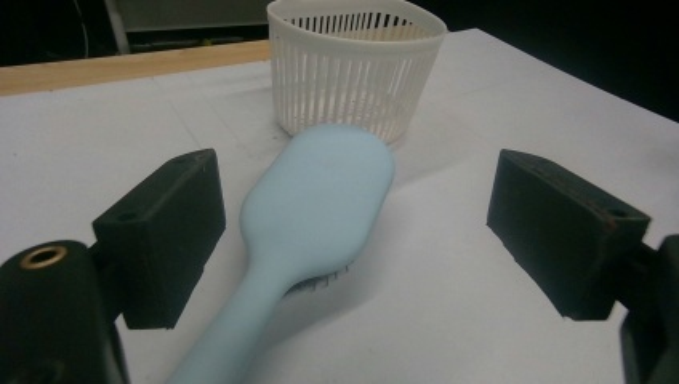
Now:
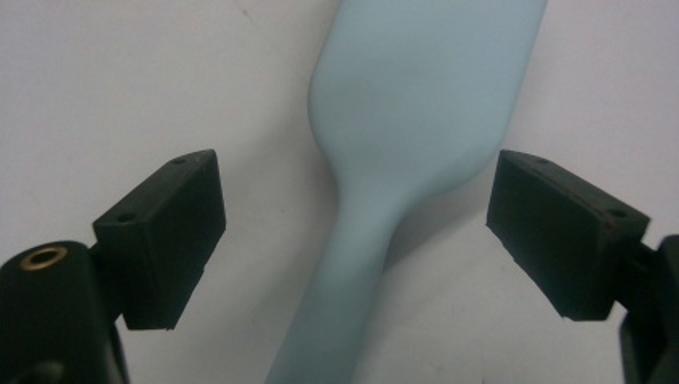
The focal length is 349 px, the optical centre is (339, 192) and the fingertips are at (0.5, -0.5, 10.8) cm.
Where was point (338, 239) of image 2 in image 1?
[239, 293]
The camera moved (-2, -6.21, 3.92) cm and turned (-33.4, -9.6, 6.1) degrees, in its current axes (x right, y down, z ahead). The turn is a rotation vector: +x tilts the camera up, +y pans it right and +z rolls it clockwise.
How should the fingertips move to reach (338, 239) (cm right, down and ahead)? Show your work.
Same point in image 1: (239, 293)
Lens distortion: small
Corrected for the turn = (239, 293) rotated by (33.4, 9.6, -6.1) degrees = (301, 90)
Shift in y = 90 - 239 = -149 px
Pixels from centre = 90 - 192 = -102 px
Depth = (focal length · move down - pixels from centre · move ahead) / shift = (349 · (-6.21) - (-102) · 3.92) / (-149) = (-2167.29 - (-399.84)) / (-149) = -1767.45 / (-149) = 11.9 cm
Right of the camera = (x - centre x) · depth / focal length = (338 - 339) · 11.9 / 349 = 0.0 cm
Down from the camera = (y - centre y) · depth / focal length = (239 - 192) · 11.9 / 349 = 1.6 cm
Offset = (right, down, depth) - fingertips = (0.0, 1.6, 11.9) - (0.5, -0.5, 10.8) = (-0.5, 2.1, 1.1) cm
Between the fingers? no
